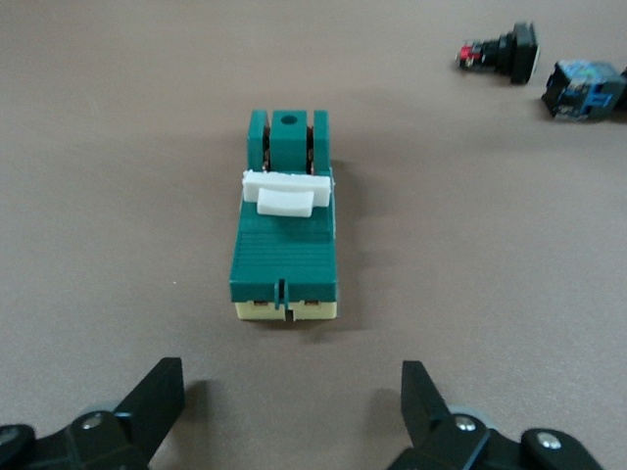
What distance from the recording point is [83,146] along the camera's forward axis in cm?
26.3

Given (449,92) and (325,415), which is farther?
(449,92)

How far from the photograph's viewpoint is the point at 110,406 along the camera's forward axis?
0.478ft

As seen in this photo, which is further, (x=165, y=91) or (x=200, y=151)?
(x=165, y=91)

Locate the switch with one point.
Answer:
[286, 235]

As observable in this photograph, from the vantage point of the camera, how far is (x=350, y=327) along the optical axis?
17.0cm

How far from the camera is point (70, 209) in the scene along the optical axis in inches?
8.67

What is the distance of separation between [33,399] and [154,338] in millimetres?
48

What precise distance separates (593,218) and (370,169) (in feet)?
0.433

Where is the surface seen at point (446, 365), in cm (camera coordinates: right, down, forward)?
(5.4, 5.3, 15.8)

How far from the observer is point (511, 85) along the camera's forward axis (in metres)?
0.326

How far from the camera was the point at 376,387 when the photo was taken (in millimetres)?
152

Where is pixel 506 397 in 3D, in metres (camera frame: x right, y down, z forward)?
(0.075, 0.063, 0.149)

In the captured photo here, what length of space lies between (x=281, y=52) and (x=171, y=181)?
0.675ft

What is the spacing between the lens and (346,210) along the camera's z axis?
221mm

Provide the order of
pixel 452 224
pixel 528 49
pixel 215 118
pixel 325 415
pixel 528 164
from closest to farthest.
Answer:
pixel 325 415 < pixel 452 224 < pixel 528 164 < pixel 215 118 < pixel 528 49

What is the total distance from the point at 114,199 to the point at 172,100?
0.118 meters

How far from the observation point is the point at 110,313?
17.4 cm
